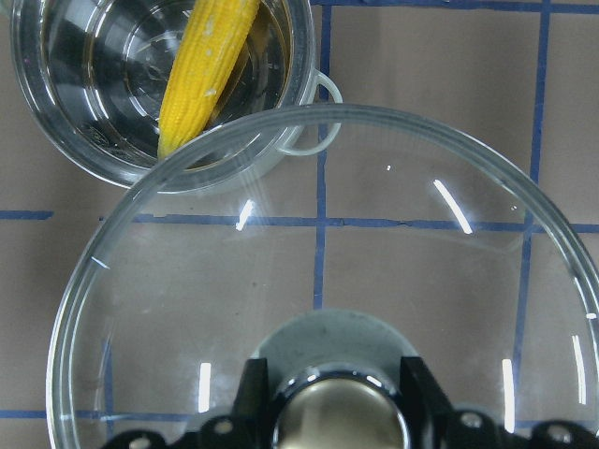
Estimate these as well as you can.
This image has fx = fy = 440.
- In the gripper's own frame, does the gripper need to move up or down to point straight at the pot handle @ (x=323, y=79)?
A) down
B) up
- B
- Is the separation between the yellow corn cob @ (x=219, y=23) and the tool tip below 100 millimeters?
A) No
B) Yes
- A
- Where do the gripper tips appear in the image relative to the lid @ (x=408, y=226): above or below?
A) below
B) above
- A
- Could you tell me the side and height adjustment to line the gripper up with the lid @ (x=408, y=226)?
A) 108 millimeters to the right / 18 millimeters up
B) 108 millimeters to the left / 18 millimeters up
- A
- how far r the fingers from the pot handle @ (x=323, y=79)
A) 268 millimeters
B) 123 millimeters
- A
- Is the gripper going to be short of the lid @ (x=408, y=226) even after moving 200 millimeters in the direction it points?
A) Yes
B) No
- A
